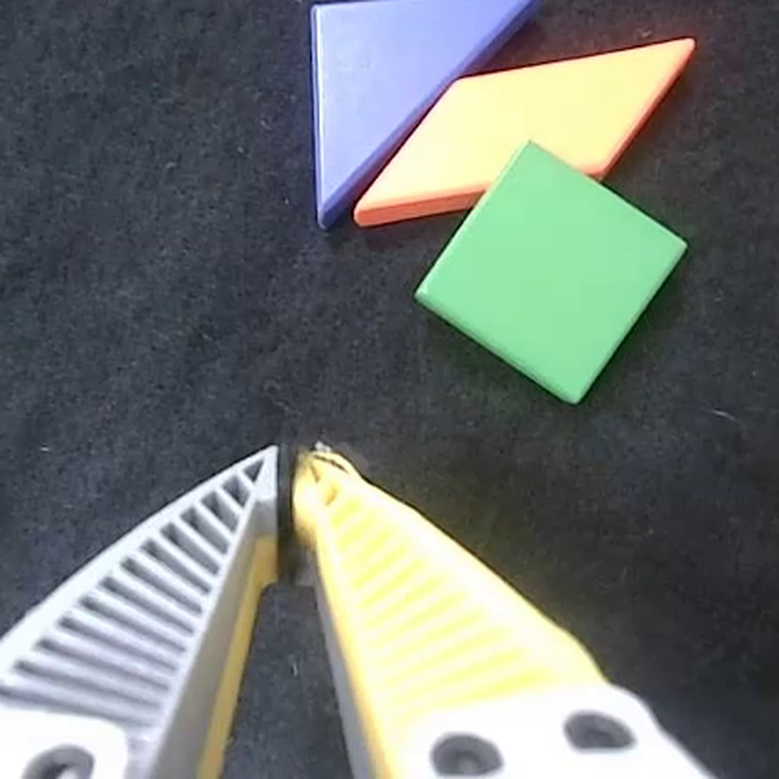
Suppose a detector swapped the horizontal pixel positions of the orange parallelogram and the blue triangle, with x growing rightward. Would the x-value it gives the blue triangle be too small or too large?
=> too large
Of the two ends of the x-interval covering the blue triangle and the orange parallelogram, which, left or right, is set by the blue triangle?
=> left
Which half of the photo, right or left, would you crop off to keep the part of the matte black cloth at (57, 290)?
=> right
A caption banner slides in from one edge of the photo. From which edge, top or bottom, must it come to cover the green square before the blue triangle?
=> bottom
